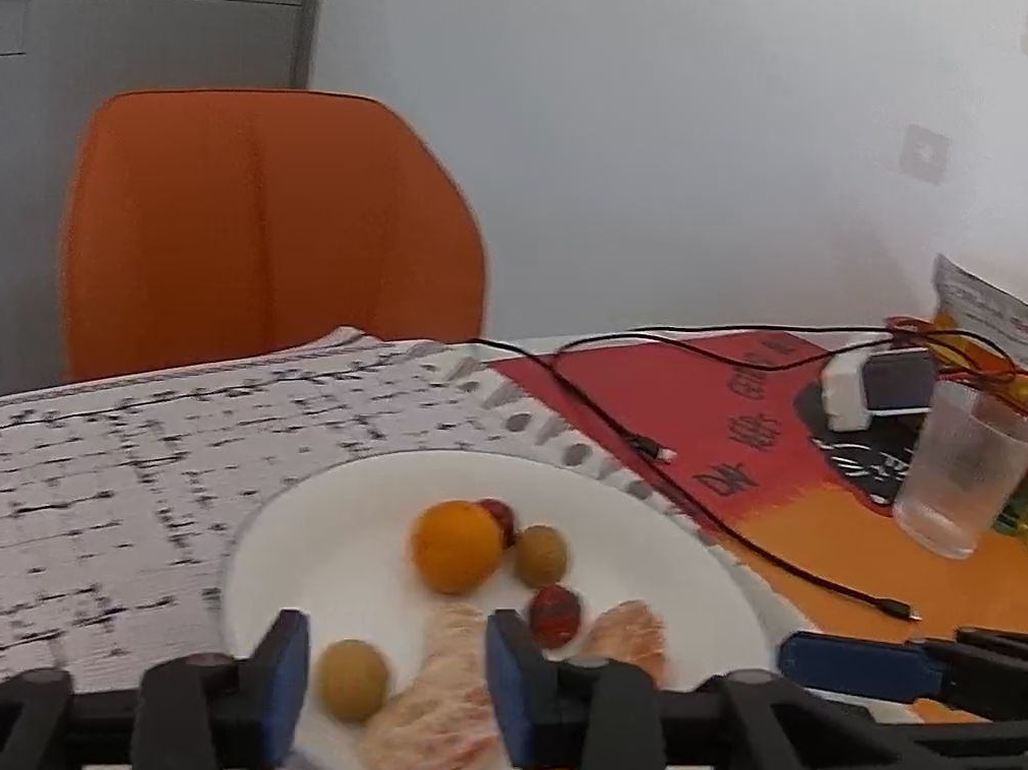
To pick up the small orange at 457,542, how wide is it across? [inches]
1.5 in.
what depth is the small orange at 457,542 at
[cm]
30.3 cm.
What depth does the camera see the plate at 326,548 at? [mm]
305 mm.
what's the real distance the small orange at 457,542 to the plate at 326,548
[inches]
2.1 in.
